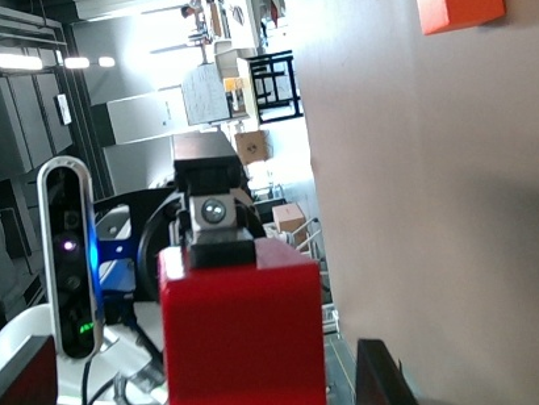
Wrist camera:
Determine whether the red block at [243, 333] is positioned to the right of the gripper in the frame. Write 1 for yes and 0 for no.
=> 1
